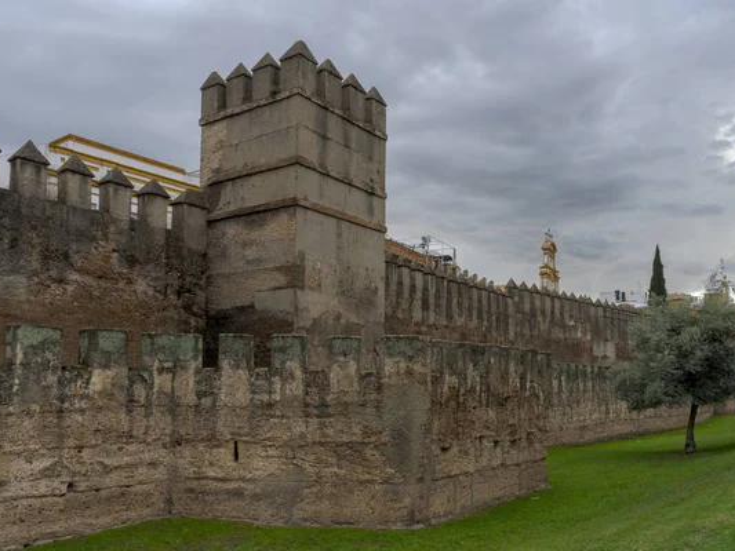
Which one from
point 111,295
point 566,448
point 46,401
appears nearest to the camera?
point 46,401

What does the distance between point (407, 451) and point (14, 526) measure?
19.5 ft

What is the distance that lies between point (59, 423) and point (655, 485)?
12.3 m

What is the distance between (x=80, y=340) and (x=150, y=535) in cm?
321

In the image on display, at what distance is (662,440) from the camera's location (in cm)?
2828

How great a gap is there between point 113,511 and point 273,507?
251cm

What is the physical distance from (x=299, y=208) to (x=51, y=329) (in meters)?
5.52

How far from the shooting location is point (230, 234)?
1609 centimetres

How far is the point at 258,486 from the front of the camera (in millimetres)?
12692

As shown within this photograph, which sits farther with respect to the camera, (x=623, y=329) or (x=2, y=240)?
(x=623, y=329)

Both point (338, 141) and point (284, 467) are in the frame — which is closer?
point (284, 467)

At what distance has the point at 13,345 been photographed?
11.1 meters

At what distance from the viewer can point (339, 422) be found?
500 inches

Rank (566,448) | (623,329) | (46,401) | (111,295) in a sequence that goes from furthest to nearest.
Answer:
(623,329) > (566,448) > (111,295) > (46,401)

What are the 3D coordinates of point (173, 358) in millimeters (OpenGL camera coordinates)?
(-3283, -1408, -12970)

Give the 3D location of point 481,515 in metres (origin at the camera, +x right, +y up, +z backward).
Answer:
(2.07, -4.35, -13.89)

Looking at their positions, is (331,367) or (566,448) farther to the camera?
(566,448)

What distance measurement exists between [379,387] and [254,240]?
4631 mm

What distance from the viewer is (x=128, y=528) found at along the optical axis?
12.1 meters

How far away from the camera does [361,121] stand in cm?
1734

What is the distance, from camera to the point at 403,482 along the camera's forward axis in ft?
41.1

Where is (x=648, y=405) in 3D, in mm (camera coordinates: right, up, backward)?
(8532, -3952, -23258)

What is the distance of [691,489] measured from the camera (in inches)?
599
